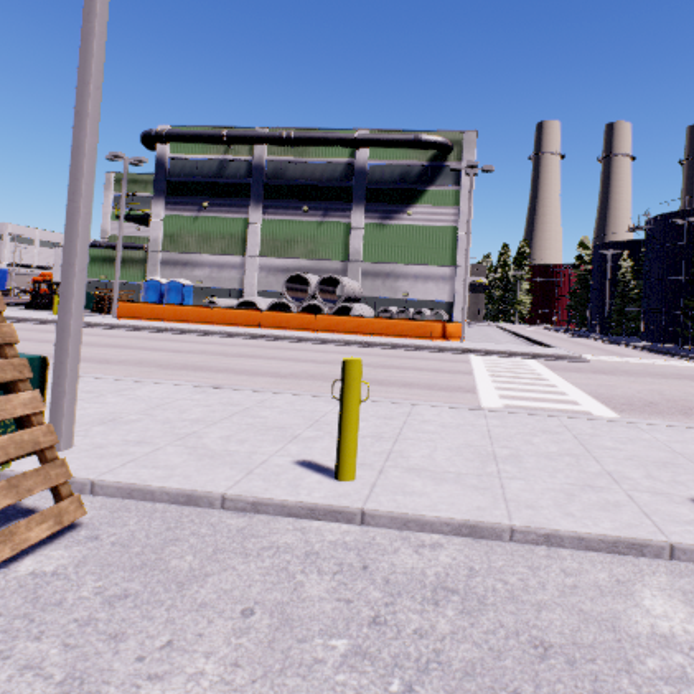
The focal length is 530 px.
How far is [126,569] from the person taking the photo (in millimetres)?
3915

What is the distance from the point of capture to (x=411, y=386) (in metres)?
13.6

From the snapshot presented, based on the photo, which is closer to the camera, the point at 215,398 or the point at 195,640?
the point at 195,640

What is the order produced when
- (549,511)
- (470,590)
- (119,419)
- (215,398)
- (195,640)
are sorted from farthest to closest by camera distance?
(215,398)
(119,419)
(549,511)
(470,590)
(195,640)

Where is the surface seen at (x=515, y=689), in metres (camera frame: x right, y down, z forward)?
(0.86, 1.70, 2.79)

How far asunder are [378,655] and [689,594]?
2317 mm

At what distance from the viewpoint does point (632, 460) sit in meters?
6.48

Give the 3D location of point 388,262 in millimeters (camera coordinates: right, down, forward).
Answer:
(3155, -6394, 38393)

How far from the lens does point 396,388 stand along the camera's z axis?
13175mm

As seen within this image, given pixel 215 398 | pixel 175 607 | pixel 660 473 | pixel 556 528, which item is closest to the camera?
pixel 175 607

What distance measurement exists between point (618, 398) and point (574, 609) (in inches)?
444

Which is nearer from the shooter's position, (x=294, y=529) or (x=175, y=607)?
(x=175, y=607)

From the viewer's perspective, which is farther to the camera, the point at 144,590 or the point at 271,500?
the point at 271,500

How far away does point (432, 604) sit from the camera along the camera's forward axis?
11.6 feet

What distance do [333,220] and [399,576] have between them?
122ft

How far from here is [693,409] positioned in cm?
1205

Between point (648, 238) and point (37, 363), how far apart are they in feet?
179

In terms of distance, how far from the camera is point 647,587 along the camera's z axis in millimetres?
3778

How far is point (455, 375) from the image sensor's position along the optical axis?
16.4 metres

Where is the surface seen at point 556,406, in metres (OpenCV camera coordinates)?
(4.72, 1.27, 11.65)

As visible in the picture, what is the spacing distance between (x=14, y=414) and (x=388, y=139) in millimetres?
35991

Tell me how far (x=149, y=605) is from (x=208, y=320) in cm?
2947

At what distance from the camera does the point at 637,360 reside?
26.5 meters
